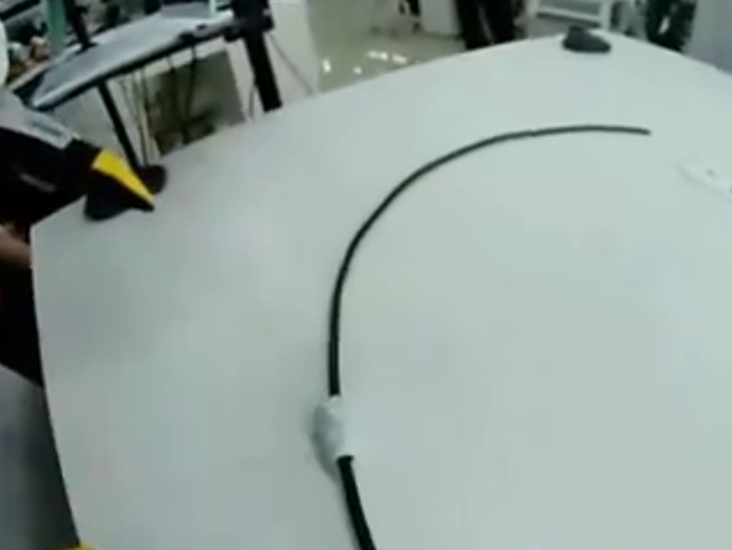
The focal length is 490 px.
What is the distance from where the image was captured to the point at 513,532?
185mm

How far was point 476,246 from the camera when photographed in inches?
13.61

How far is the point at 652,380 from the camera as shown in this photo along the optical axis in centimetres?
23.7

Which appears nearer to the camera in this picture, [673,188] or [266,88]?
[673,188]

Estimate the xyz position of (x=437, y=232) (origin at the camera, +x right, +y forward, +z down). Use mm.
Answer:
(54, 363, -32)

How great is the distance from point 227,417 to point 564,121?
481mm

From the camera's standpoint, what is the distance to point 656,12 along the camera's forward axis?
198.5cm

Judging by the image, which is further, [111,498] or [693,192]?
[693,192]

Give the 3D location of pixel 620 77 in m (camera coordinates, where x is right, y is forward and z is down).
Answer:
(0.411, 0.658, -0.318)

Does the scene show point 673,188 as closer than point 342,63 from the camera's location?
Yes

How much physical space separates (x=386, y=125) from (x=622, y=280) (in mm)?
328

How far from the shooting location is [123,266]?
1.248ft

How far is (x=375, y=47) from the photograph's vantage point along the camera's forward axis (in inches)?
151.77

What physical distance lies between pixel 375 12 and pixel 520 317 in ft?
15.84

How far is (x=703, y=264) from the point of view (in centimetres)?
30.7

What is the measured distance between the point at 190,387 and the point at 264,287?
0.09 metres

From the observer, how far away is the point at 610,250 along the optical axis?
0.33m
